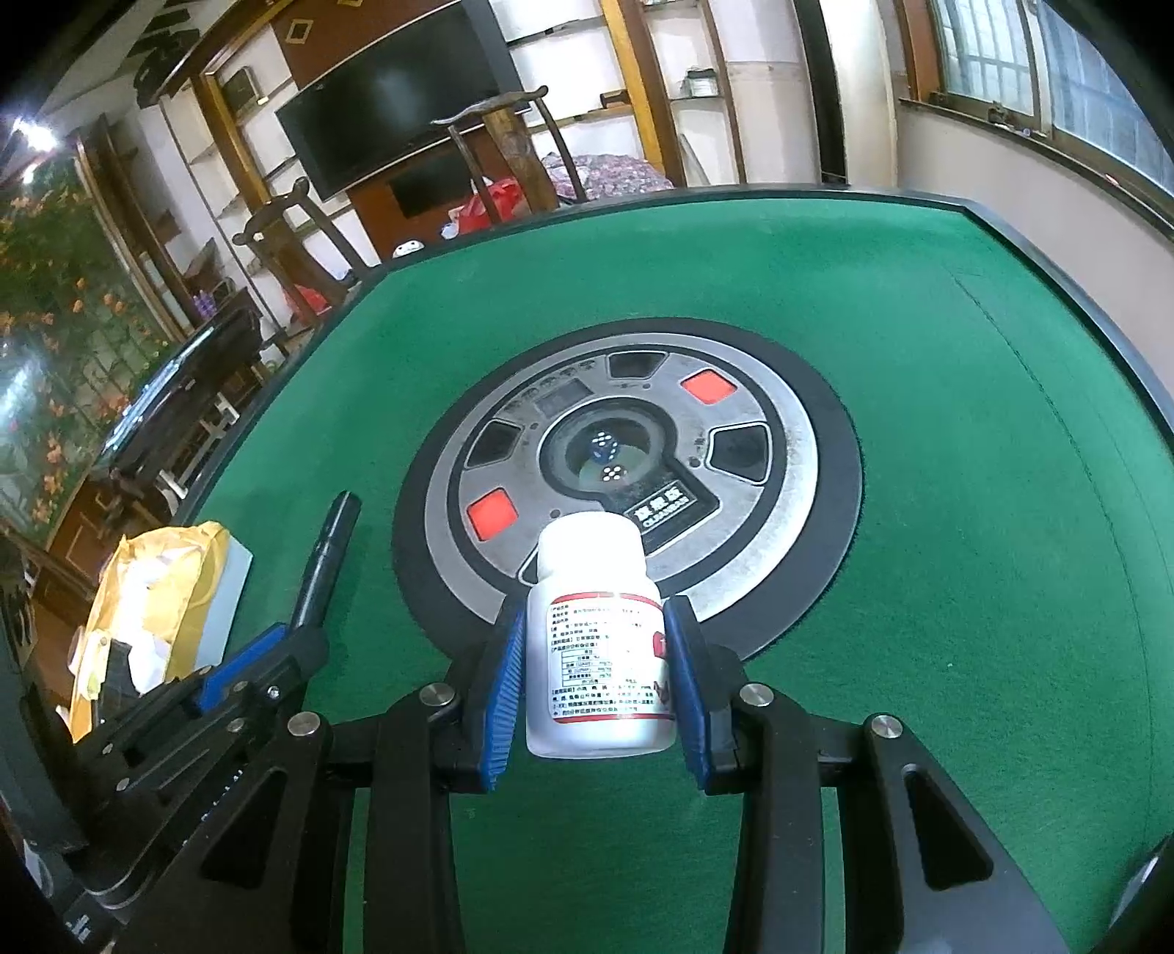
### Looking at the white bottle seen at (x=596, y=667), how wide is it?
Somewhere near 3.1 cm.

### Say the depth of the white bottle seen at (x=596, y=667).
Approximately 9.0 cm.

